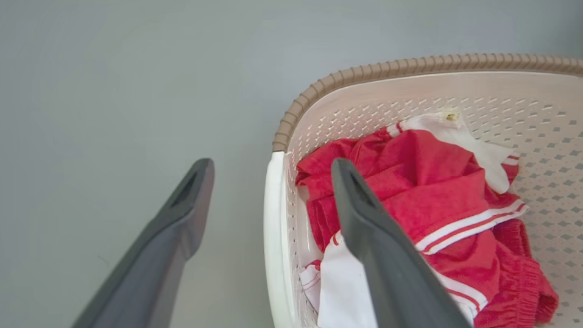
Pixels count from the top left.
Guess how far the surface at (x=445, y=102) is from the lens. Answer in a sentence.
The depth is 25.9 centimetres.

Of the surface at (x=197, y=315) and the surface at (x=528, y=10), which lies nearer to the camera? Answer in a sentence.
It's the surface at (x=197, y=315).

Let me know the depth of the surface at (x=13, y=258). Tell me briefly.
27.0 centimetres from the camera.

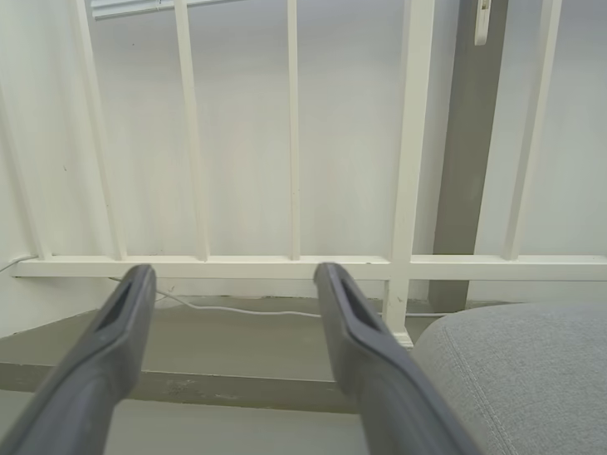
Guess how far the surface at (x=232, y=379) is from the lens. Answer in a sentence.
The depth is 72.2 centimetres.

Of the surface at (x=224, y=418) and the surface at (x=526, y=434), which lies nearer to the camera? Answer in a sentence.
It's the surface at (x=526, y=434).

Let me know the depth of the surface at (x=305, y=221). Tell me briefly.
99.1 centimetres from the camera.

